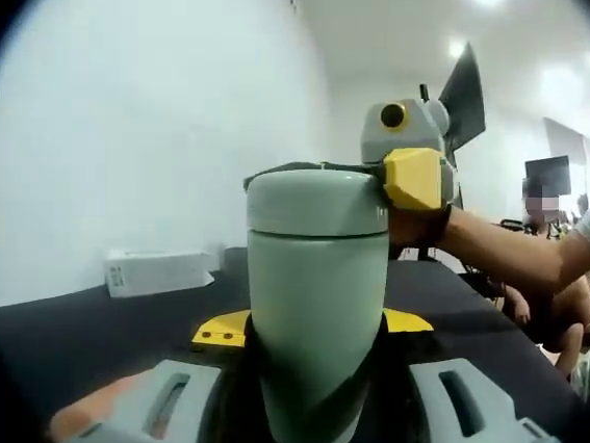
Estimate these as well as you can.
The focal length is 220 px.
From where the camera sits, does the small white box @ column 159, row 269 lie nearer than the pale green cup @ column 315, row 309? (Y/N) N
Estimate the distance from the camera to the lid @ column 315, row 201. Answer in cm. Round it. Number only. 7
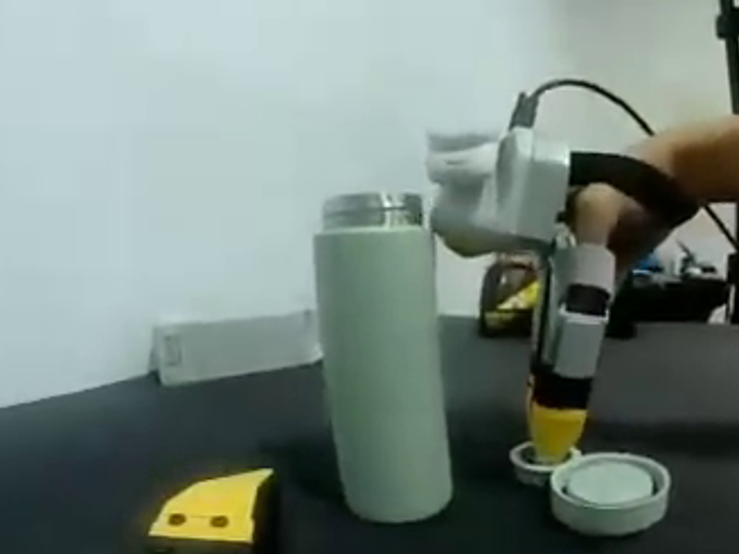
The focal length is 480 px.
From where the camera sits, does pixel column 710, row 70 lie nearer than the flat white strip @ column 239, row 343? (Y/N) N
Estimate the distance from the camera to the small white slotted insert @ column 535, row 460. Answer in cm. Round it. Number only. 24
